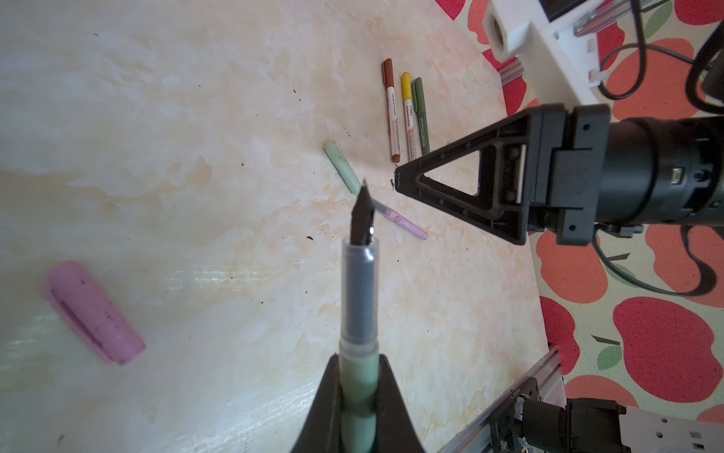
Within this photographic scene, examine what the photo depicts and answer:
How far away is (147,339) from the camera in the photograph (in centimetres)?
15.1

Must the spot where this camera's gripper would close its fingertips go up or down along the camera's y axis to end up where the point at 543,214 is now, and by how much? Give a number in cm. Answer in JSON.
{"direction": "up", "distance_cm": 5.5}

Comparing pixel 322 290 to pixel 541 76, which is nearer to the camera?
pixel 541 76

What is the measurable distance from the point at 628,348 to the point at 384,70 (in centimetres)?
74.6

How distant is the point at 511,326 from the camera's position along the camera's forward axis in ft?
1.604

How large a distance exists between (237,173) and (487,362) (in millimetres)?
444

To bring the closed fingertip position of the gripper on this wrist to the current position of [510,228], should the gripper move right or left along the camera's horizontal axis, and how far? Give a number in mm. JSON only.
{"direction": "right", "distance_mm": 87}

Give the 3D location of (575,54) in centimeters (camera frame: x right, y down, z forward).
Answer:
(13.1, -9.3, 15.1)

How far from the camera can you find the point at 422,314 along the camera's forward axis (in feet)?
1.053

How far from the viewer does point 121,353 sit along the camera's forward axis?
136 mm

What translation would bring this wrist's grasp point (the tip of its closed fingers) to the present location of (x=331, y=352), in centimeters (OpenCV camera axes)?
(-2.2, 5.9, 13.4)

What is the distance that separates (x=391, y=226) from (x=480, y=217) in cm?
16.6

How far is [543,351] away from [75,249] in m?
0.777

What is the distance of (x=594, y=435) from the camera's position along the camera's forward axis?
0.334m

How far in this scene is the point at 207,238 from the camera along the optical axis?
0.592 feet

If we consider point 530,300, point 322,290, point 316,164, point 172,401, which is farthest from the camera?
point 530,300

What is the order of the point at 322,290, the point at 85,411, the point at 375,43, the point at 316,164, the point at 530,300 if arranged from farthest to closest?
1. the point at 530,300
2. the point at 375,43
3. the point at 316,164
4. the point at 322,290
5. the point at 85,411

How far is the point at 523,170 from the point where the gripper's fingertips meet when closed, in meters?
0.120

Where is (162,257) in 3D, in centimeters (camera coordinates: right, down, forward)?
(-12.4, 2.2, 16.2)

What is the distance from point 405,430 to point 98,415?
17.1cm

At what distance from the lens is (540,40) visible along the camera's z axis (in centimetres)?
14.3

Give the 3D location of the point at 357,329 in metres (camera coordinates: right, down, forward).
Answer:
(0.000, 0.027, 0.067)

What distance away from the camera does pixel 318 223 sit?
243 mm

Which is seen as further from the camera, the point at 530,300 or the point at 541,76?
the point at 530,300

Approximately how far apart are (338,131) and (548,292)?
2.307 feet

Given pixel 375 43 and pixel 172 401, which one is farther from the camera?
pixel 375 43

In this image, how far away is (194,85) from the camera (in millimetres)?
193
